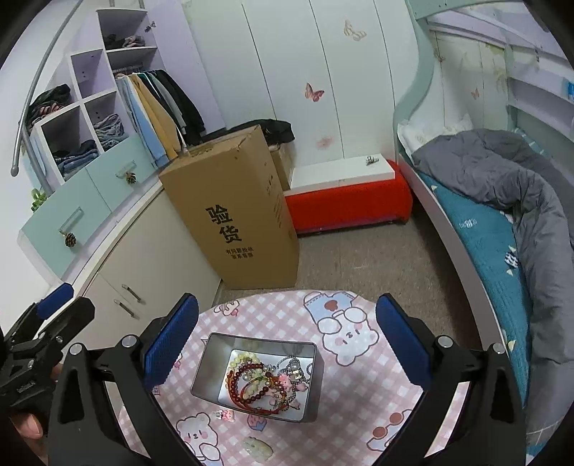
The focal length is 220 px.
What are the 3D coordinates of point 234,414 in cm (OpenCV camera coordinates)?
(-7.1, 24.7, 22.2)

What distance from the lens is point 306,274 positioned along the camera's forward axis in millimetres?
1282

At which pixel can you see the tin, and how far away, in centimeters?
(208,365), 24.1 centimeters

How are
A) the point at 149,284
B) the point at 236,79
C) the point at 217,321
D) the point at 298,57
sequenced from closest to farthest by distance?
1. the point at 217,321
2. the point at 149,284
3. the point at 298,57
4. the point at 236,79

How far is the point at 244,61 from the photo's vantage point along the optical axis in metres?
1.034

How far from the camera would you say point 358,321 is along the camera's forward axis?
0.282m

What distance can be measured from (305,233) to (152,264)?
0.950 metres

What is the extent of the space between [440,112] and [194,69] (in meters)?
1.620

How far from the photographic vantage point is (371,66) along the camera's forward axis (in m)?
0.978

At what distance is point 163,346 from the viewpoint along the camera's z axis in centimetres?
6.8

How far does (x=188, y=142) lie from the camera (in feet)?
3.691

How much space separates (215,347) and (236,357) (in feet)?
0.145

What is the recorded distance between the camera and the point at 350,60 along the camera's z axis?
3.203ft

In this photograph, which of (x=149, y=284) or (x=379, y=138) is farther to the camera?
(x=379, y=138)

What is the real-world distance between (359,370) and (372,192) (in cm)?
111.0

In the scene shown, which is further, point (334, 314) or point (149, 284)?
point (149, 284)

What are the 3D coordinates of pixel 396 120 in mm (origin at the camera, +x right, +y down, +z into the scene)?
(713, -731, 1162)

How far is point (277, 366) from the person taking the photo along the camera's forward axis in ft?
0.872
